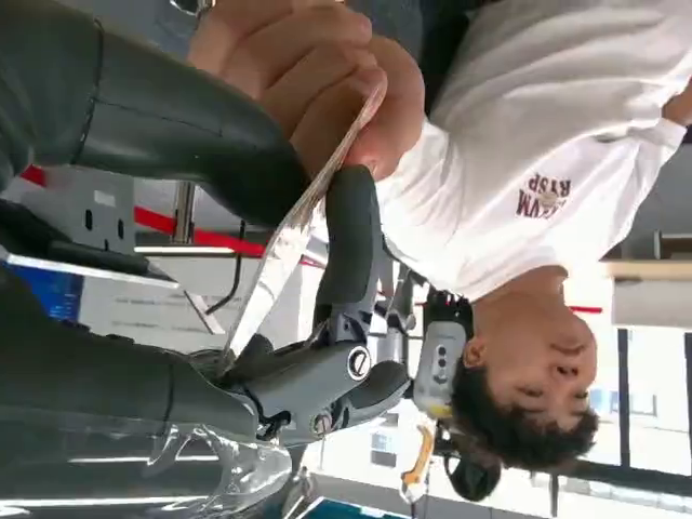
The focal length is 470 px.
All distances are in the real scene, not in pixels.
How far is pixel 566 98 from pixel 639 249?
208.9cm

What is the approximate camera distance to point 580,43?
2.052 ft

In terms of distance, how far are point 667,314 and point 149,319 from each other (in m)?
5.507

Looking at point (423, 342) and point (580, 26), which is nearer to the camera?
point (580, 26)

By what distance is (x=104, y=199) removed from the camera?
1.080 m

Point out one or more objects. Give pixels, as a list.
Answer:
- card [298, 227]

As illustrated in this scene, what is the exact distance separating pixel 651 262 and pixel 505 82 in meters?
2.107

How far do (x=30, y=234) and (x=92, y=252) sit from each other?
0.420ft

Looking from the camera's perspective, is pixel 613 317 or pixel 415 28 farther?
pixel 613 317

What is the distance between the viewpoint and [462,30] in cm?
74.0

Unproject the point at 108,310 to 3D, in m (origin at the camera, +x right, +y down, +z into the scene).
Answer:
(-3.285, 0.712, 6.212)

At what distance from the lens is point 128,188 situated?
3.805ft

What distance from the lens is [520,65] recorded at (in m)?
0.648

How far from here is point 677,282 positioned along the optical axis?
100.45 inches

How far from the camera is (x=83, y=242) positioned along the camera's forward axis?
1002mm

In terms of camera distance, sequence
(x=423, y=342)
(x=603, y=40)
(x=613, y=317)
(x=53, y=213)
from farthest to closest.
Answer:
1. (x=613, y=317)
2. (x=423, y=342)
3. (x=53, y=213)
4. (x=603, y=40)

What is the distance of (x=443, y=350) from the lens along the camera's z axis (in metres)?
1.773

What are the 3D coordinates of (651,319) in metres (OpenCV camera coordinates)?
(1.610, 0.319, 2.586)
